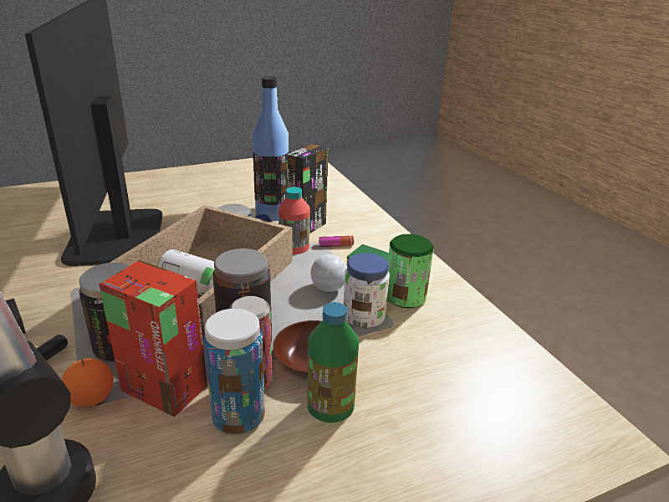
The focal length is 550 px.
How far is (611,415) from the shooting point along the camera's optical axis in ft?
2.48

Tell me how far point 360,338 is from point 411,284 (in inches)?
5.13

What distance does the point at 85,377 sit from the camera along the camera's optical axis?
705 millimetres

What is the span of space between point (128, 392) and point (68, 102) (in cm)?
44.7

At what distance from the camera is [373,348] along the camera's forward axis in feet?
2.82

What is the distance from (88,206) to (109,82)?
348mm

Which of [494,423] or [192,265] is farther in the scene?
[192,265]

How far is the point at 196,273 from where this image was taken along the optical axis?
3.037ft

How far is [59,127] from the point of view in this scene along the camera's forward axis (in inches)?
31.22

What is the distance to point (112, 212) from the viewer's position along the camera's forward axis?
1080 millimetres

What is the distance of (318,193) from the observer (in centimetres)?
115.5

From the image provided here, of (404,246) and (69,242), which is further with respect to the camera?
(69,242)

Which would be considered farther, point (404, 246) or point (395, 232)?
point (395, 232)

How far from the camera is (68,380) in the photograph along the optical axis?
70.5cm

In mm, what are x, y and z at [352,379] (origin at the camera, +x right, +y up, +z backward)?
(23, -163, -705)

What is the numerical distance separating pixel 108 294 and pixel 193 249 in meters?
0.42

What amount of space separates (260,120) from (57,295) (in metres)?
0.51

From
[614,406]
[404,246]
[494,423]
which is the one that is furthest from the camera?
[614,406]

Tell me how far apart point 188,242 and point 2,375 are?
1.929 feet

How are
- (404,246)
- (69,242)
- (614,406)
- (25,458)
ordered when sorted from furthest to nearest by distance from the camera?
(614,406), (69,242), (404,246), (25,458)

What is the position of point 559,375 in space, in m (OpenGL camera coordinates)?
(0.334, -0.184, -0.821)

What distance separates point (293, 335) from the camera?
85.2 centimetres

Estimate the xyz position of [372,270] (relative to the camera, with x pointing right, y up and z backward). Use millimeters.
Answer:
(59, -30, -854)
